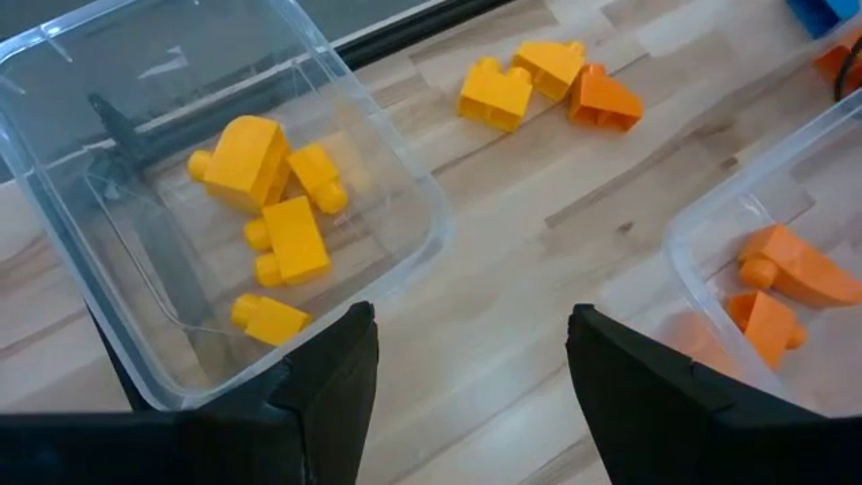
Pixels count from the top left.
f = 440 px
the small yellow block at (271, 321) offset from gripper (L/R): Left: 13.8 centimetres.
TCP to the small yellow block at (271, 321) along tool axis: 20.2 centimetres.
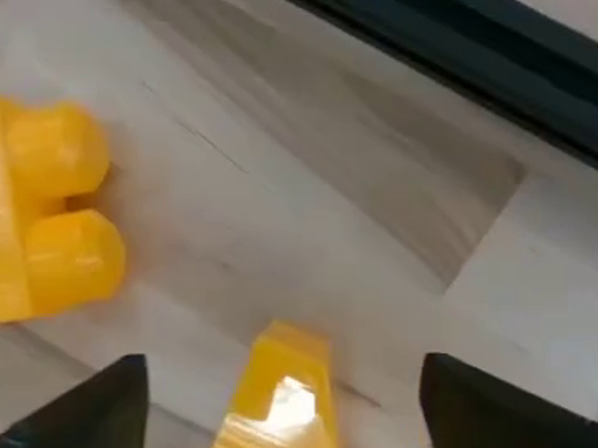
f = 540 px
the yellow block at (14, 259) offset from gripper (L/R): Left: 7.6 centimetres.
TCP to the yellow block at (14, 259) along tool axis: 4.8 centimetres.
